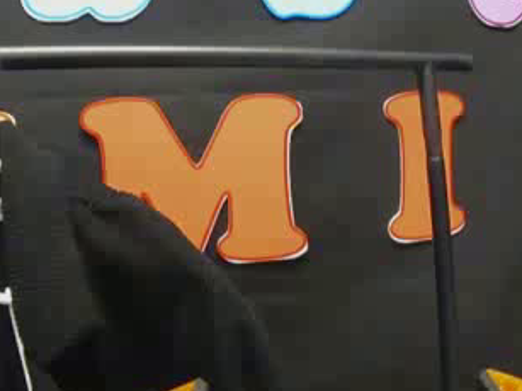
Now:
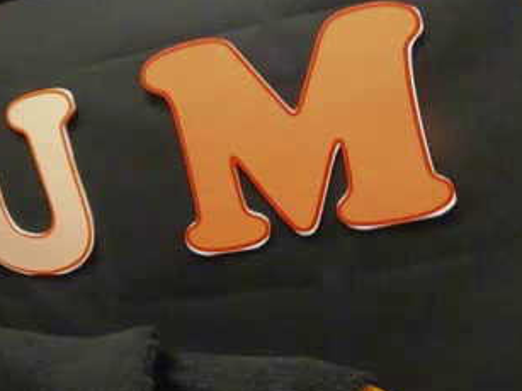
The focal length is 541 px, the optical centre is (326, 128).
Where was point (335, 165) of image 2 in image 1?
[221, 211]
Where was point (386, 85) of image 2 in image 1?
[269, 157]
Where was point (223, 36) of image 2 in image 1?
[151, 98]
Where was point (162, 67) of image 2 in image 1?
[98, 113]
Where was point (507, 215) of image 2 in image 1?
[343, 264]
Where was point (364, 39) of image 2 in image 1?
[258, 120]
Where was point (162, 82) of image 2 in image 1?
[96, 125]
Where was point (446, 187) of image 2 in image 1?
[301, 238]
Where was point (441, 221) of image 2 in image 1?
[294, 263]
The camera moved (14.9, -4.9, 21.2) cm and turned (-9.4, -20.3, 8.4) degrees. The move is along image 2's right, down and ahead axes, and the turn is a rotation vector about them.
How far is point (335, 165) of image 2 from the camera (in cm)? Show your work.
In image 1: (221, 211)
Lens distortion: too large to triangulate
Estimated depth ≈ 73.9 cm
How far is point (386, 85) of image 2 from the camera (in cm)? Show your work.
In image 1: (269, 157)
Lens distortion: too large to triangulate
Estimated depth ≈ 71.9 cm
